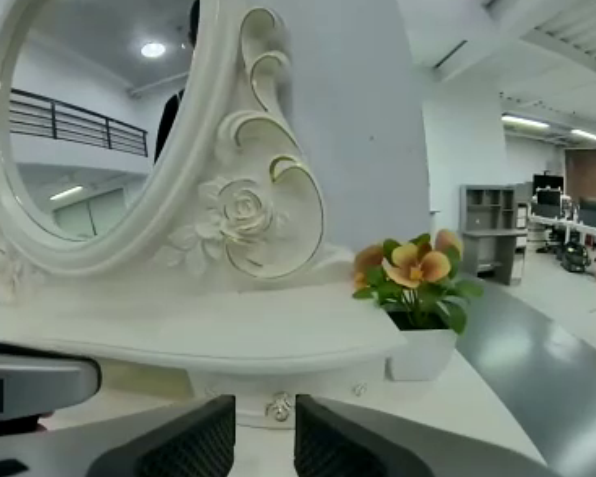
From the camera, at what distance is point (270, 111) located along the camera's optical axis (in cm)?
24.7

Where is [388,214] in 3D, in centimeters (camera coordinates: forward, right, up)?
(30.3, 11.3, 3.1)

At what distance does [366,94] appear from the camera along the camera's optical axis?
11.23 inches

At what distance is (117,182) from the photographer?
3.69 meters

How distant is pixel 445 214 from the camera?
2.98 meters

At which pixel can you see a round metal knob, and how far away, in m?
(278,412), 0.169 m

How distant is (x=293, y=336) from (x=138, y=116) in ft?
16.88

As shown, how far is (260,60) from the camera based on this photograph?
0.758ft

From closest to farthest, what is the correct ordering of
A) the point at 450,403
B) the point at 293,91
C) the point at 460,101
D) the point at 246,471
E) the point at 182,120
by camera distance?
the point at 246,471 → the point at 450,403 → the point at 182,120 → the point at 293,91 → the point at 460,101

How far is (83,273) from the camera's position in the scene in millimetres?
259

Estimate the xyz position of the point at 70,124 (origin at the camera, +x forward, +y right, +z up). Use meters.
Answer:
(2.716, -3.351, 1.906)

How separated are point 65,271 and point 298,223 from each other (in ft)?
1.09

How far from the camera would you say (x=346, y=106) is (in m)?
0.29

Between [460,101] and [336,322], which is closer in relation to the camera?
[336,322]

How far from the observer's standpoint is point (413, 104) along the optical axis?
0.29 meters

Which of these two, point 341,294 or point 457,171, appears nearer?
point 341,294

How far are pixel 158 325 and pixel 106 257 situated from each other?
0.14 metres

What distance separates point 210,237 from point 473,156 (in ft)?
12.20
